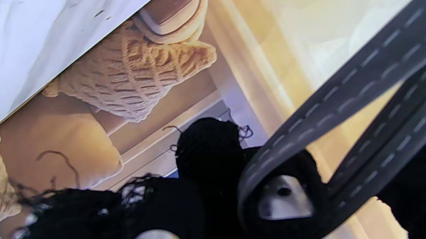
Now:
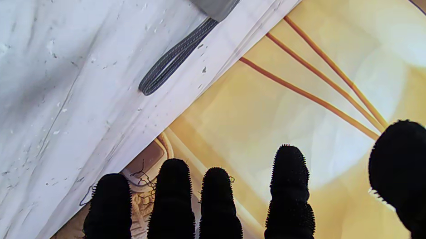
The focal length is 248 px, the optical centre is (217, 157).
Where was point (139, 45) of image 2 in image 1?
out of view
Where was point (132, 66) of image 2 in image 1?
out of view
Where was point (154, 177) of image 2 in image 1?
[179, 27]
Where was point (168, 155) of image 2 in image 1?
[200, 0]
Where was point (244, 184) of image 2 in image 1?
[291, 57]
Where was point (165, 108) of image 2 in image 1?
out of view
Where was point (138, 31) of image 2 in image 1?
out of view
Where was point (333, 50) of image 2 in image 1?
out of view
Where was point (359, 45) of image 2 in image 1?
out of view
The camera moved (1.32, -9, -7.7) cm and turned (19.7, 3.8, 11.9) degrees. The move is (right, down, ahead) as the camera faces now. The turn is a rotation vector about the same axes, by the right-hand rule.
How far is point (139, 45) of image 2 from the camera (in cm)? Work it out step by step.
In image 1: out of view, so can't triangulate
Estimated depth ≈ 23.8 cm
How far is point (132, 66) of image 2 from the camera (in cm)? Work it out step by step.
In image 1: out of view, so can't triangulate
Estimated depth ≈ 25.7 cm
